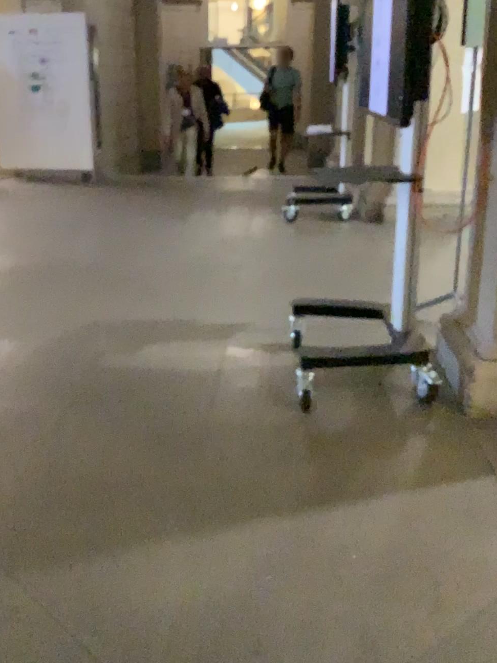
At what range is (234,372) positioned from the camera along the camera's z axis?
377 centimetres

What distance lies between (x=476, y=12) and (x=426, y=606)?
243cm

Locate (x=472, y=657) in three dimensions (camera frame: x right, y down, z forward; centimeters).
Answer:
(52, 76, 198)

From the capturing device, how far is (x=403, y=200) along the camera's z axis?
3512 millimetres

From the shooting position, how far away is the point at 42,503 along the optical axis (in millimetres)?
2630

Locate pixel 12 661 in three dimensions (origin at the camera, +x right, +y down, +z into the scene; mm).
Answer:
(-552, 769, 1927)

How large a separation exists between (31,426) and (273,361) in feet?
4.02

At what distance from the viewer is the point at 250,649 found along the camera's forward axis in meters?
1.99

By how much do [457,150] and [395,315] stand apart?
41.0 inches

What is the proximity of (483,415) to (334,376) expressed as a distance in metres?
0.69

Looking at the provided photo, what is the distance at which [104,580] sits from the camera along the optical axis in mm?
2242

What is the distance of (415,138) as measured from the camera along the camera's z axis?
3.34m

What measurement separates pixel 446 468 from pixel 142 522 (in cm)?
107

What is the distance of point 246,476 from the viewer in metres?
2.83

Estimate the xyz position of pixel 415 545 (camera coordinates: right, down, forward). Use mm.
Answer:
(480, 618, 2430)

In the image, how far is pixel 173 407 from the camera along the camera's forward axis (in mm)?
3386

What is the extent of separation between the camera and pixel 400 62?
112 inches
